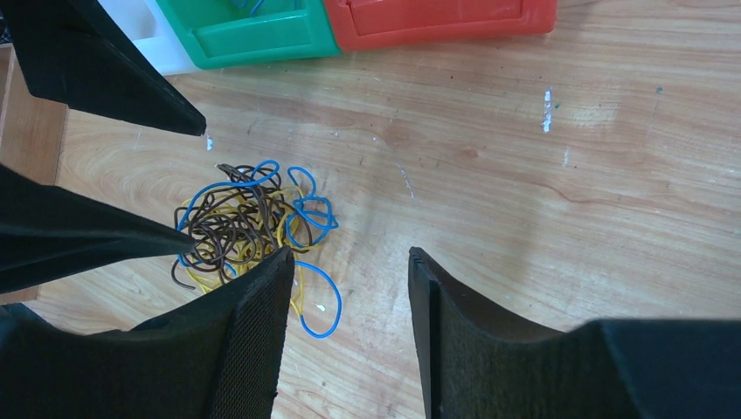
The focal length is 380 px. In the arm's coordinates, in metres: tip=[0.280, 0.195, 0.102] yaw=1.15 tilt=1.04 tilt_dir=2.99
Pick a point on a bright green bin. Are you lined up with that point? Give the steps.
Bright green bin: pixel (227, 38)
Spot straight below the gripper: (417, 254)
Error right in the picture: about -0.117 m
Error up in the picture: about 0.145 m
Picture right, in the arm's axes = (cos(yaw), sin(yaw)) = (cos(1.15), sin(1.15)) = (0.408, 0.913)
Picture up, in the arm's axes = (-sin(yaw), cos(yaw)) = (-0.913, 0.408)
Move = error right * picture right + error up * picture up = -0.117 * (0.408, 0.913) + 0.145 * (-0.913, 0.408) = (-0.180, -0.048) m
Target = tip + move = (0.280, 0.195) + (-0.180, -0.048) = (0.100, 0.147) m
Distance to move = sqrt((-0.180)^2 + (-0.048)^2) = 0.186 m
Lined up (within 0.02 m)? 0.186 >= 0.02, so no
